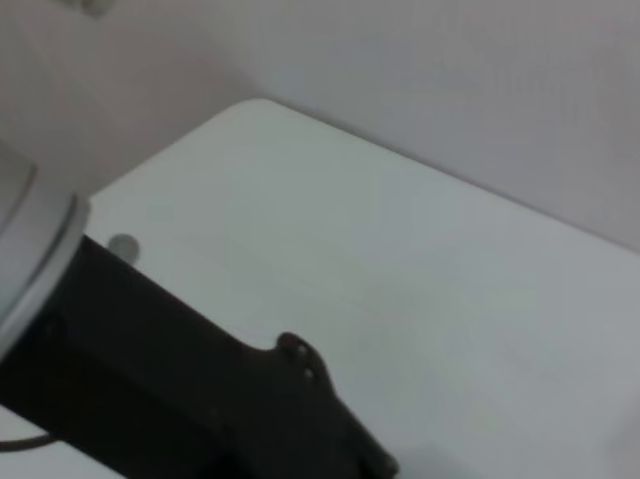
How far does the plain pale wall at pixel (537, 42) lie from the point of view of this shot? Tell me briefly. Answer: The plain pale wall at pixel (537, 42) is at a depth of 44 cm.
How far is pixel (279, 118) from me, looking through this camera? Tell me briefly. Answer: Along the camera's viewing axis, pixel (279, 118) is 67 cm out.
Pixel (483, 50) is how far from the camera? Tell me briefly. Answer: Seen from the camera, pixel (483, 50) lies at a depth of 47 cm.
